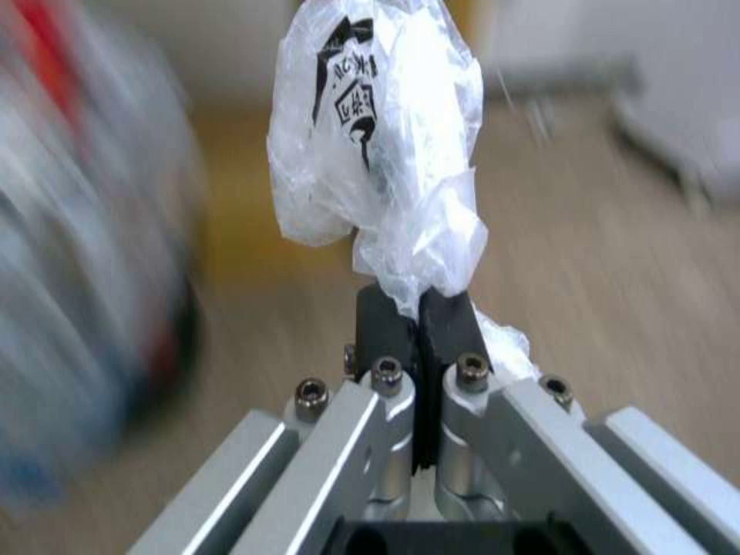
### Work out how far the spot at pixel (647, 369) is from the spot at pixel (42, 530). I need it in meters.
0.794

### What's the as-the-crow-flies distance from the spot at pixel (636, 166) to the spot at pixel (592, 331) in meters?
0.543

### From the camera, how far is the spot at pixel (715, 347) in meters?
0.593

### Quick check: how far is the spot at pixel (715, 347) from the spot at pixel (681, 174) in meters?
0.467

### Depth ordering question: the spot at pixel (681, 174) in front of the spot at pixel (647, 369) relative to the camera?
no

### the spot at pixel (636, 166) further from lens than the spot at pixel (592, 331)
yes

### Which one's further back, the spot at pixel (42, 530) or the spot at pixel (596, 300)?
spot at pixel (596, 300)

